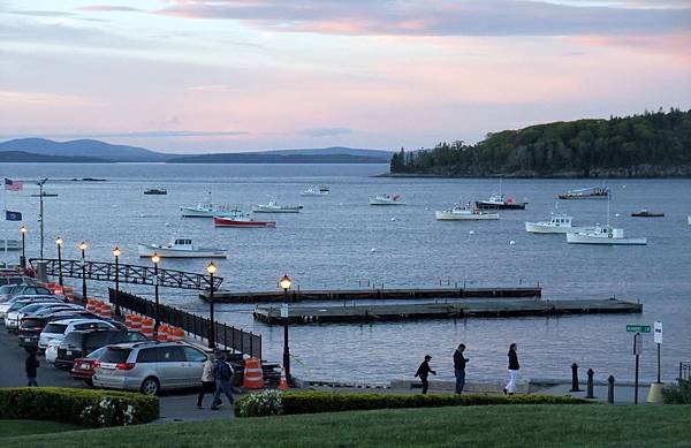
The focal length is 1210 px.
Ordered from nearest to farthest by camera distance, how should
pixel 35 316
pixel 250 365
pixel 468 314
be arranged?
pixel 250 365
pixel 35 316
pixel 468 314

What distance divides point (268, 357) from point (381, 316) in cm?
1662

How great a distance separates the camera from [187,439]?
57.6ft

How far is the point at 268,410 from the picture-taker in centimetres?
2241

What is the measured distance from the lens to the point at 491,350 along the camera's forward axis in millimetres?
57750

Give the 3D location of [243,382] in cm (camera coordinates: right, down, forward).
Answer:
(-266, 415, 3166)

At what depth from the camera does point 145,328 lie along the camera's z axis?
4319 centimetres

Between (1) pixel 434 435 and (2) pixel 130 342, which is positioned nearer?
(1) pixel 434 435

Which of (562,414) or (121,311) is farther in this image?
(121,311)

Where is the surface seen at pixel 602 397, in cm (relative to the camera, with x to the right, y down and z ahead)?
(656, 443, 3088)

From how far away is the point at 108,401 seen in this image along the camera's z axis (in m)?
22.2

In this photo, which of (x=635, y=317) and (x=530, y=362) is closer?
(x=530, y=362)

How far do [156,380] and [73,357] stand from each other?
4.24 m

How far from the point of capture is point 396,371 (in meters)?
50.3

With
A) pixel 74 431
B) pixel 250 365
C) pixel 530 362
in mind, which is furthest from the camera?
pixel 530 362

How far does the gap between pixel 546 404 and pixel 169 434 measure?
7687 millimetres

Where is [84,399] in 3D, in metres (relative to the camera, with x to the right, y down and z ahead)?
(-4.86, 3.26, 22.58)

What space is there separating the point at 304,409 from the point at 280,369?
51.1 feet

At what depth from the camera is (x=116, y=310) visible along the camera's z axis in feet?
172

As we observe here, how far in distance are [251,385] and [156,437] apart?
13.6 m

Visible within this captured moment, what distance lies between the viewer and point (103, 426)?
22.1 meters

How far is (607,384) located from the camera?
33781 mm

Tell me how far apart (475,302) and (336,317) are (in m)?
12.3
